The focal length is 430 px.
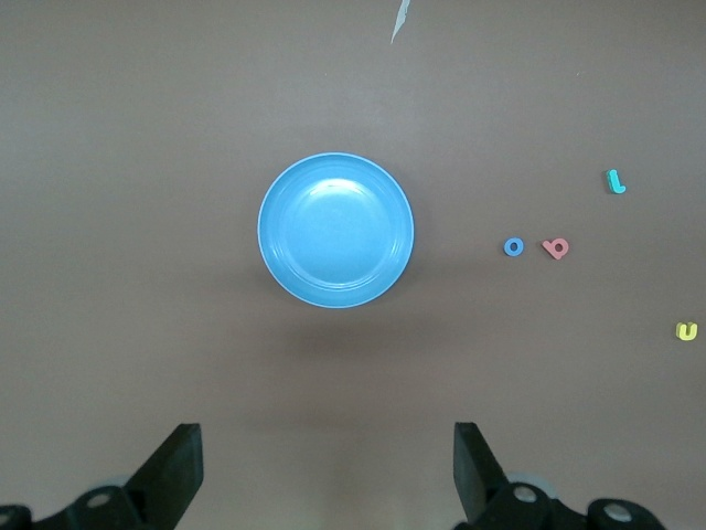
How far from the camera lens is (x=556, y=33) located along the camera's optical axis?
51.1 cm

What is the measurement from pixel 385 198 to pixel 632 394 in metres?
0.45

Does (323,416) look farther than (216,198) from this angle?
Yes

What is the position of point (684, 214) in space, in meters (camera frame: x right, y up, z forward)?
(0.431, 0.072, 0.556)

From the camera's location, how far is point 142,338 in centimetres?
59.5

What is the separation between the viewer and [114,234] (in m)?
0.57

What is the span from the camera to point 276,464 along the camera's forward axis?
633 millimetres

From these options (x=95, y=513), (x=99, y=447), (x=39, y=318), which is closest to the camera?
(x=95, y=513)

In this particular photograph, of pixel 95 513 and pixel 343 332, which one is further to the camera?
pixel 343 332

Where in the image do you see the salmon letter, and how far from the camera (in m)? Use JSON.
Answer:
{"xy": [555, 247], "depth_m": 0.563}

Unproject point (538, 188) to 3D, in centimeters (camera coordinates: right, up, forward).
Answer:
(23.6, 10.5, 55.1)

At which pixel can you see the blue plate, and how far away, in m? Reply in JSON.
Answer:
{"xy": [335, 230], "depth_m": 0.558}

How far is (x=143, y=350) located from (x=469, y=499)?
580 mm

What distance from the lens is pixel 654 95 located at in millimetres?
525

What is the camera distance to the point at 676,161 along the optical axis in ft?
1.78

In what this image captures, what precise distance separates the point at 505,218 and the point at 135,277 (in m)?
0.50

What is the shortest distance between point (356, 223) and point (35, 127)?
0.43 m

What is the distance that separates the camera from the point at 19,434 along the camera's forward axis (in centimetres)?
62.6

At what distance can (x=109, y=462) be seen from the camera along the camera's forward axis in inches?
25.00
